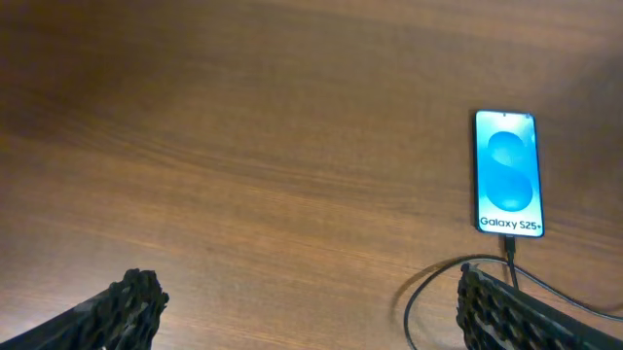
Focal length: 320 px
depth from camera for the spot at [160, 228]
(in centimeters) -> 37.9 cm
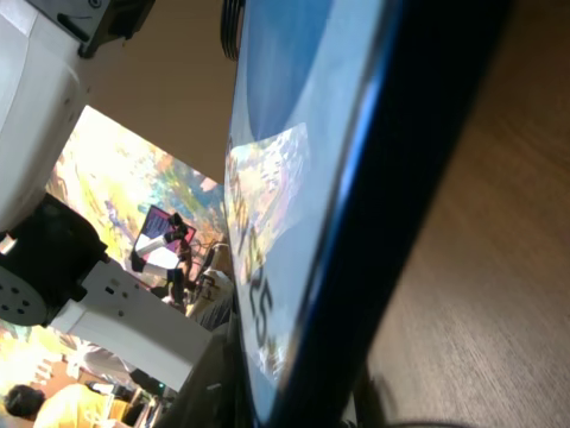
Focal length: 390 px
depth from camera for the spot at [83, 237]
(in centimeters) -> 33.1 cm
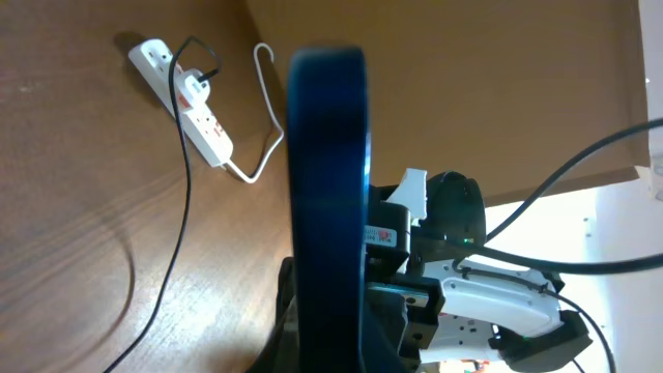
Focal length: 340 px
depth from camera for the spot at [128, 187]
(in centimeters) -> 41.0 cm
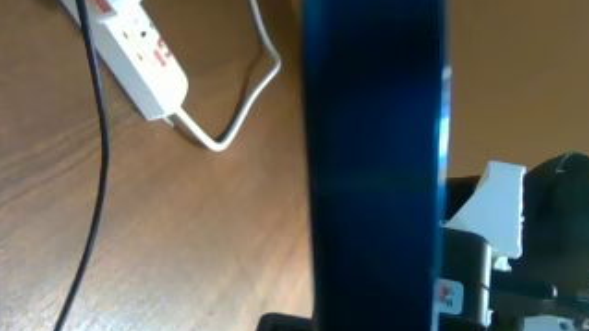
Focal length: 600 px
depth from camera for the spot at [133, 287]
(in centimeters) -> 51.8 cm
